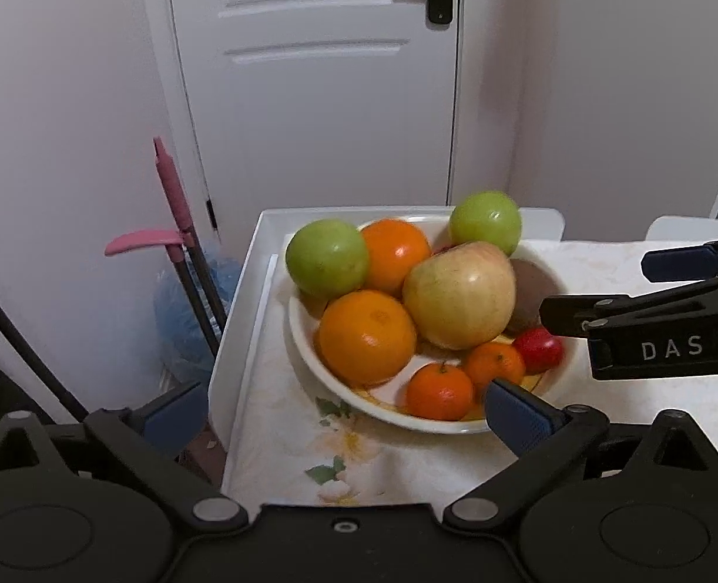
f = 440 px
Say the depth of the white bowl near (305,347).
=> The depth is 0.254 m.
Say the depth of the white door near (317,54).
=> The depth is 1.036 m.
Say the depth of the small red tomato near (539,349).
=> The depth is 0.256 m.
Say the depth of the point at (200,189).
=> The depth is 1.297 m.
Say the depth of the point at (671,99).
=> The depth is 0.485 m.
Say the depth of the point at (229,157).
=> The depth is 1.234 m.
